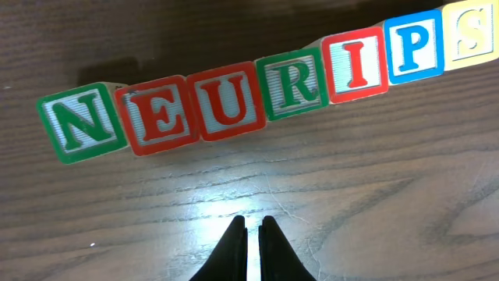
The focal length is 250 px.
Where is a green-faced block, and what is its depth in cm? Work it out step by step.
Pixel: (290, 71)
Edge pixels: (261, 90), (324, 77)
Size in pixels = √((324 - 261)² + (90 - 77)²) = 64 px
Real size ≈ 2.9 cm
Distance = focal length × real size / size in pixels = 250 × 2.9 / 64 = 11.3 cm
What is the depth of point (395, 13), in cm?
14.4
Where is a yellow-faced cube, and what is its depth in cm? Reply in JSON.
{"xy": [470, 16], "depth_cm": 11.8}
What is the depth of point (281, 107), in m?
0.115
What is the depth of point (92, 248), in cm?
14.6
